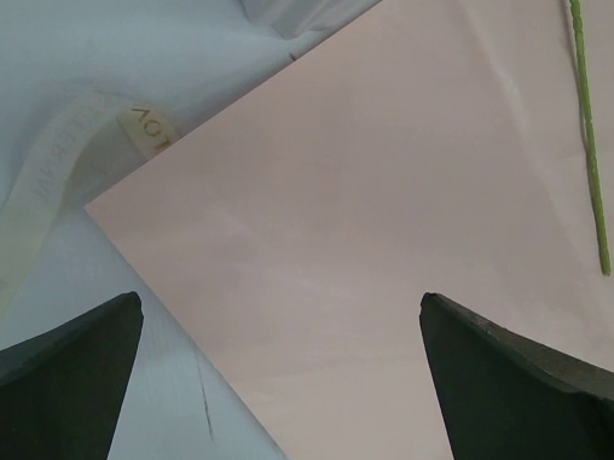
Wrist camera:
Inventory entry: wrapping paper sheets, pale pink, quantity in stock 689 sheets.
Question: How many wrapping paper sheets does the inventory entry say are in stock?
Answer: The entry lists 689 sheets in stock.

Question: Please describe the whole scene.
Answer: A large, flat pale pink sheet lies across a light bluish-white surface, with a thin green stem-like strand on it at the right. On the left is a pale, translucent strip with faint lettering, partly running under the sheet, and a greyish-white object is partly visible at the top. Two dark gripper fingers reach in from the lower left and lower right.

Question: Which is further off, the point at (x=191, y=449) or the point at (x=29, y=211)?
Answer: The point at (x=191, y=449)

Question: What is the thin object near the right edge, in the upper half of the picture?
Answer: It is a long, thin green strand that looks like a plant stem or a green cord.

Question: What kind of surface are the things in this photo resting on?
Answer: A pale bluish-white surface

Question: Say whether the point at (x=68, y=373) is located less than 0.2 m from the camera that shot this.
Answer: Yep

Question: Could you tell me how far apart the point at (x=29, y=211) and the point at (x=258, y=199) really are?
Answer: 0.125 m

